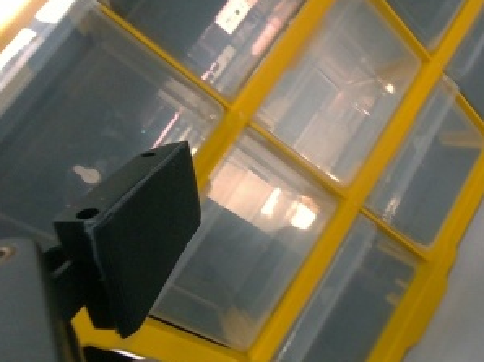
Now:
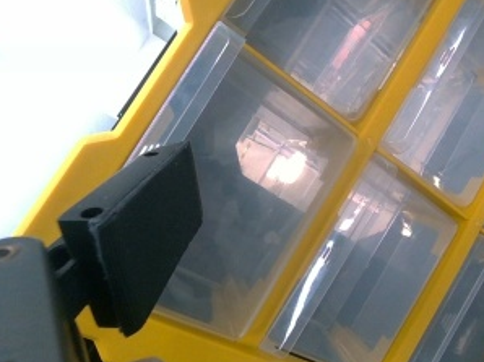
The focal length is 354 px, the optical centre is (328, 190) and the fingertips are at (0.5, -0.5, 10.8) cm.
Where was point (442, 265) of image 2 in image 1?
[321, 240]
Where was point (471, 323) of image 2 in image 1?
[356, 300]
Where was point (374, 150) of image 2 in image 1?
[246, 123]
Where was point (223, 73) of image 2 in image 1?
[76, 21]
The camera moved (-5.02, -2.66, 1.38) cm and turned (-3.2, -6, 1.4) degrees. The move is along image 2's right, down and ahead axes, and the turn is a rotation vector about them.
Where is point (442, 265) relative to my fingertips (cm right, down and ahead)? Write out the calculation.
In image 1: (321, 240)
Lens distortion: small
With the camera's turn undone = (321, 240) rotated by (3.2, 6, -1.4) degrees = (359, 220)
Disparity in x = 359 - 442 = -83 px
Pixels from centre = 359 - 328 = 31 px
Depth = (focal length · move right - pixels from centre · move ahead) / disparity = (354 · (-5.02) - 31 · 1.38) / (-83) = (-1777.08 - 42.78) / (-83) = -1819.86 / (-83) = 21.9 cm
Right of the camera = (x - centre x) · depth / focal length = (442 - 328) · 21.9 / 354 = 7.1 cm
Down from the camera = (y - centre y) · depth / focal length = (265 - 190) · 21.9 / 354 = 4.6 cm
From the fingertips = (right, down, depth) - fingertips = (7.1, 4.6, 21.9) - (0.5, -0.5, 10.8) = (6.6, 5.1, 11.1) cm
Between the fingers? no
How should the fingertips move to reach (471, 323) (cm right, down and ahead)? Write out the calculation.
In image 1: (356, 300)
Lens distortion: small
With the camera's turn undone = (356, 300) rotated by (3.2, 6, -1.4) degrees = (395, 279)
Disparity in x = 395 - 471 = -76 px
Pixels from centre = 395 - 328 = 67 px
Depth = (focal length · move right - pixels from centre · move ahead) / disparity = (354 · (-5.02) - 67 · 1.38) / (-76) = (-1777.08 - 92.46) / (-76) = -1869.54 / (-76) = 24.6 cm
Right of the camera ≈ 10.1 cm
Down from the camera ≈ 9.4 cm
From the fingertips = (right, down, depth) - fingertips = (10.1, 9.4, 24.6) - (0.5, -0.5, 10.8) = (9.6, 9.9, 13.8) cm
Between the fingers? no
